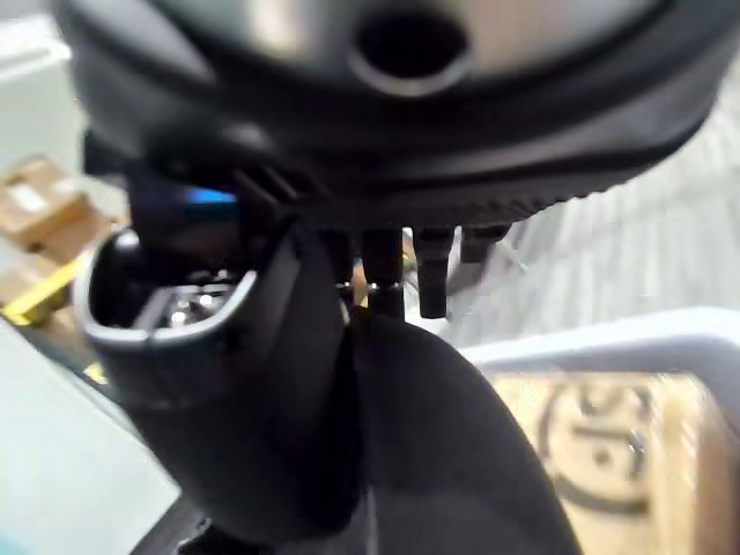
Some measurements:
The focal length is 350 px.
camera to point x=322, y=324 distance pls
Roughly 0.063 meters from the viewpoint.
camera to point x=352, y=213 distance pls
Roughly 0.061 meters from the viewpoint.
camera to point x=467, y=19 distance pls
Roughly 0.039 meters from the viewpoint.
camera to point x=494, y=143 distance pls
Roughly 0.049 meters from the viewpoint.
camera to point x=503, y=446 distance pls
Roughly 0.062 meters from the viewpoint.
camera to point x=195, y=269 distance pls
Roughly 0.055 meters from the viewpoint.
